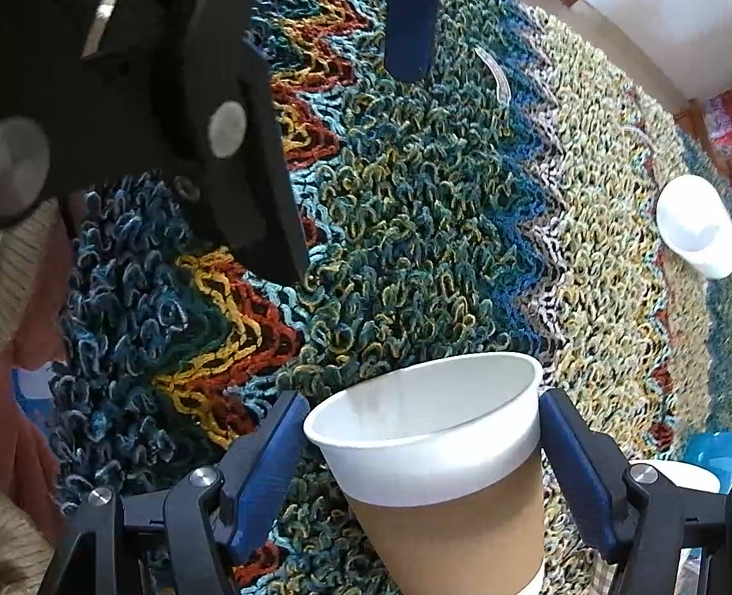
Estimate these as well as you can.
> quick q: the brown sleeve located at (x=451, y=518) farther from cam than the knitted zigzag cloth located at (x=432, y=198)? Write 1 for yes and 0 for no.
0
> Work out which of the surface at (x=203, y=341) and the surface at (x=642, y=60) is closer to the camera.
the surface at (x=203, y=341)
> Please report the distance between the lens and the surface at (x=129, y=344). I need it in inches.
4.6 inches
